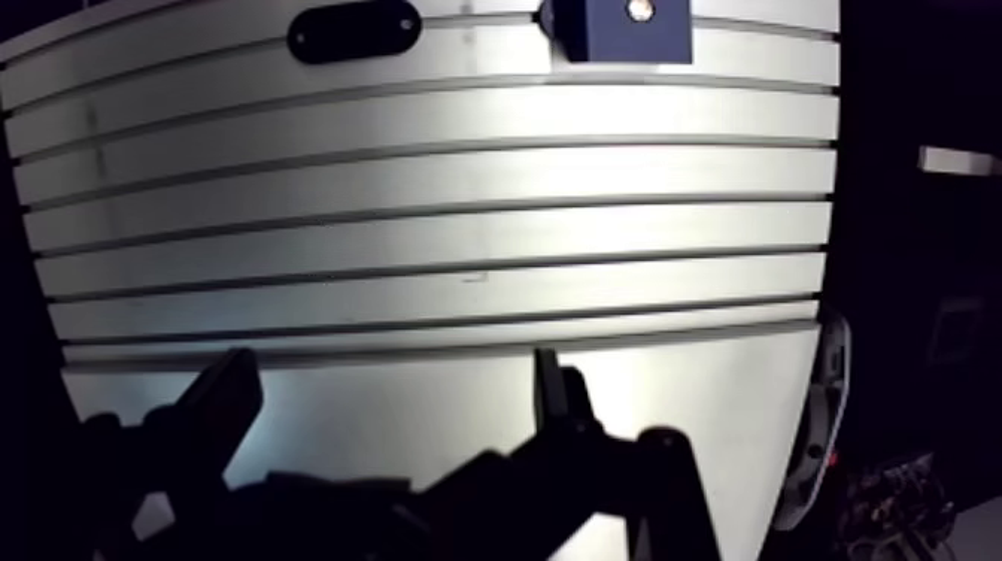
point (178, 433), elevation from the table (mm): 349
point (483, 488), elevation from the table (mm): 371
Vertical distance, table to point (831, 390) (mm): 16
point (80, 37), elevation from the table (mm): 0
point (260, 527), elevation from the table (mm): 382
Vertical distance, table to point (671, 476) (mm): 366
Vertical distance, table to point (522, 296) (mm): 0
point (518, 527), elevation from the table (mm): 374
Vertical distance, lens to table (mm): 450
